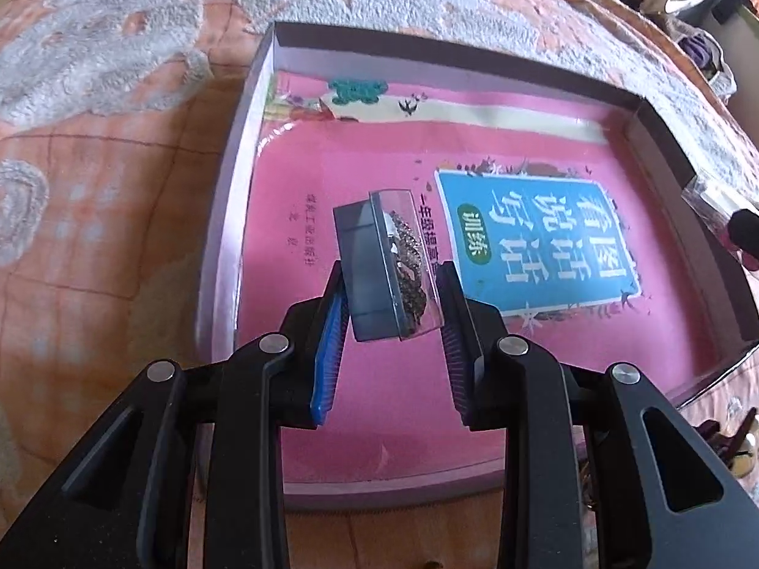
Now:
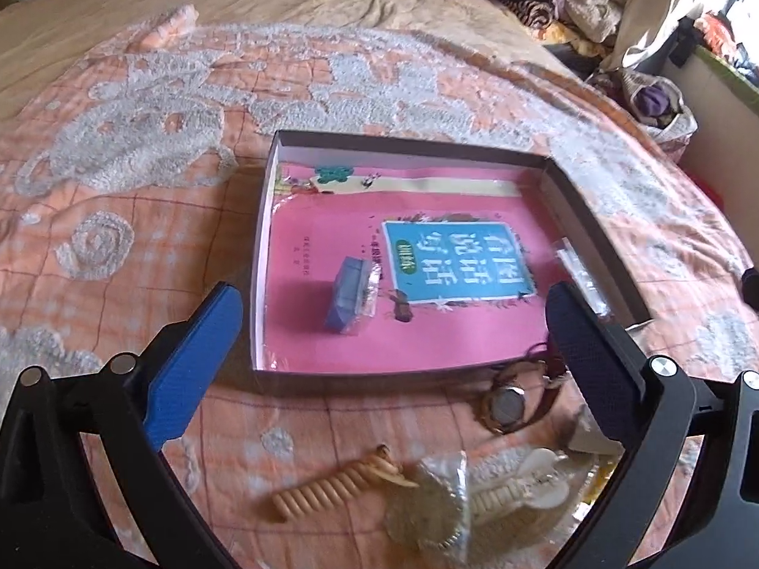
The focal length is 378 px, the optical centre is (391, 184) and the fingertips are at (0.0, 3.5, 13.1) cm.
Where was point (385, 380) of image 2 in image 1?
[443, 490]
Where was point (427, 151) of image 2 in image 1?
[491, 67]
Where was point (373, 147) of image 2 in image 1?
[417, 54]
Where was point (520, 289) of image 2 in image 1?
[623, 286]
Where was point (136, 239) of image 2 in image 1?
[50, 200]
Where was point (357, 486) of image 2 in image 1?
out of view
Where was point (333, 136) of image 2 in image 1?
[358, 34]
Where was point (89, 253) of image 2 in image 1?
out of view
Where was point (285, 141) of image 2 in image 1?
[284, 38]
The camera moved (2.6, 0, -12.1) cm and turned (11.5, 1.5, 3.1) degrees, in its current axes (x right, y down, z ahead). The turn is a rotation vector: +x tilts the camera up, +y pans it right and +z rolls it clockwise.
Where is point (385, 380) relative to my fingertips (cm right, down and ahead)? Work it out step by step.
Match in image 1: (443, 490)
Lens distortion: too large to triangulate
Depth by eye ≈ 18.6 cm
Right of the camera ≈ -0.3 cm
Down from the camera ≈ 10.7 cm
From the fingertips = (right, down, depth) − fingertips = (-0.3, 10.7, 18.6) − (0.0, 3.5, 13.1) = (-0.3, 7.2, 5.5) cm
Would the fingertips close on that exact spot? no
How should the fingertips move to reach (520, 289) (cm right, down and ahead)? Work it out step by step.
Match in image 1: (623, 286)
Lens distortion: too large to triangulate
Depth by eye ≈ 29.2 cm
Right of the camera ≈ 10.7 cm
Down from the camera ≈ 8.7 cm
From the fingertips = (right, down, depth) − fingertips = (10.7, 8.7, 29.2) − (0.0, 3.5, 13.1) = (10.7, 5.2, 16.1) cm
Would the fingertips close on that exact spot? no
